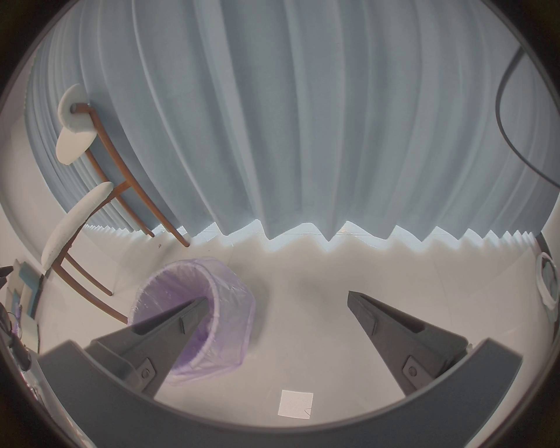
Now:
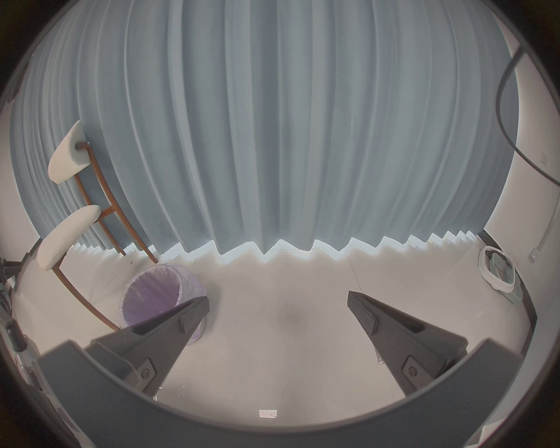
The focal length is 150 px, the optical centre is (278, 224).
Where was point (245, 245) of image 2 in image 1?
[302, 227]
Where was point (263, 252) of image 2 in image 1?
[328, 238]
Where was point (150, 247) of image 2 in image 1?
[180, 228]
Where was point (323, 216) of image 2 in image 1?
[415, 194]
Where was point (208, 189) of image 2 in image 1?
[258, 143]
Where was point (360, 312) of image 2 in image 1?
on the gripper
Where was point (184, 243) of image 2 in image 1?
[221, 223]
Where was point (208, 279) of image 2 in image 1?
[252, 271]
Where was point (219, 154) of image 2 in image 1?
[274, 89]
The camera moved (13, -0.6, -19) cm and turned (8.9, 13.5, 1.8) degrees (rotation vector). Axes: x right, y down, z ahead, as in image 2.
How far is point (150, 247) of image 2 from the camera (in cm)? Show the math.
Same point in image 1: (180, 228)
Lens distortion: too large to triangulate
Depth by eye: about 71.6 cm
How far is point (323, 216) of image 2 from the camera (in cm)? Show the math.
Same point in image 1: (415, 194)
Lens distortion: too large to triangulate
Depth by eye: about 66.9 cm
